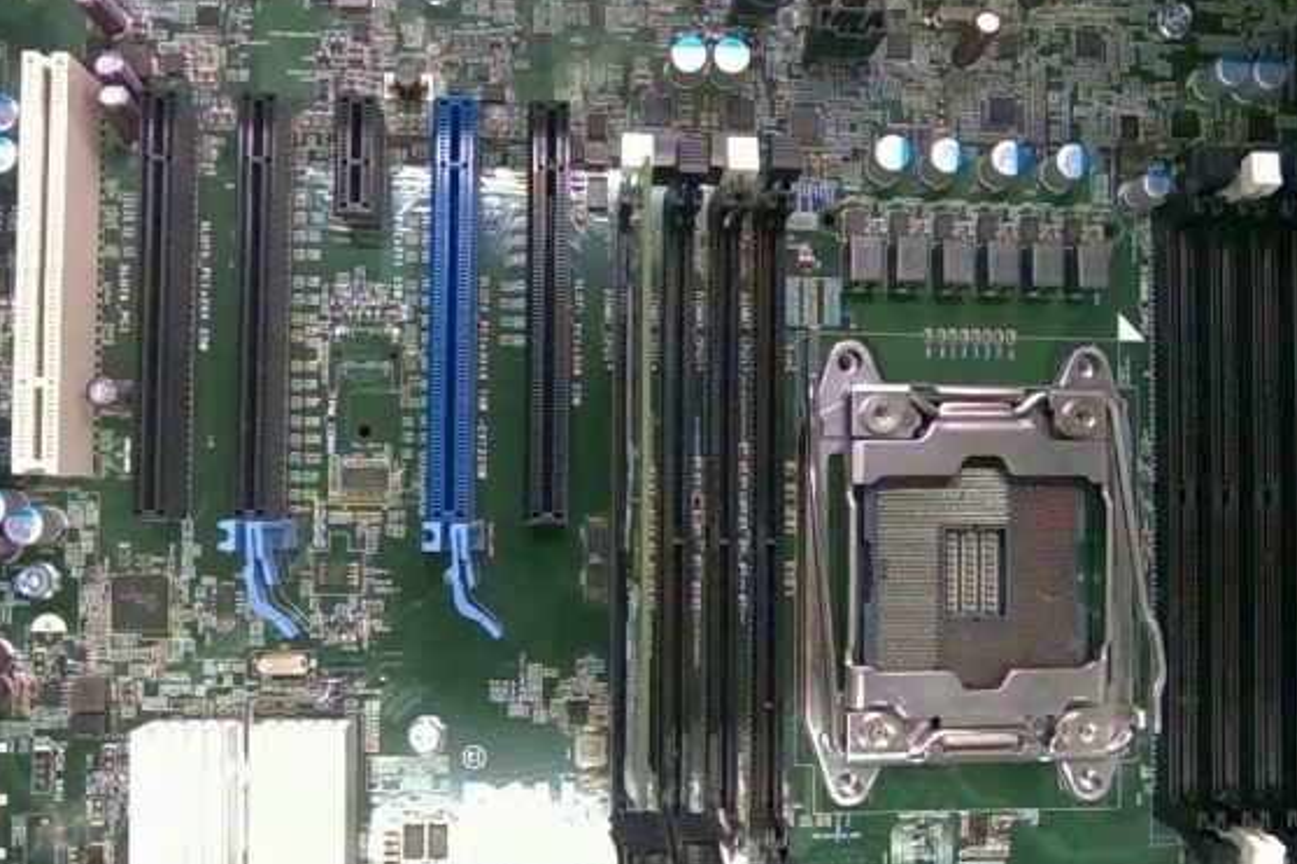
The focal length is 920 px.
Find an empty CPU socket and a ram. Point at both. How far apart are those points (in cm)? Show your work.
Empty CPU socket: at (979, 550), depth ≈ 20.6 cm
Ram: at (641, 492), depth ≈ 20.2 cm
Gap across the image ≈ 7.7 cm
Depth gap = 20.6 − 20.2 = 0.4 cm
Total distance = √(gap across the image² + depth gap²) = √(7.7² + 0.4²) = 7.7 cm
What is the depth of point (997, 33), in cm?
20.1
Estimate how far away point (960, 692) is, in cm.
20.1
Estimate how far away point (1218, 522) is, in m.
0.209
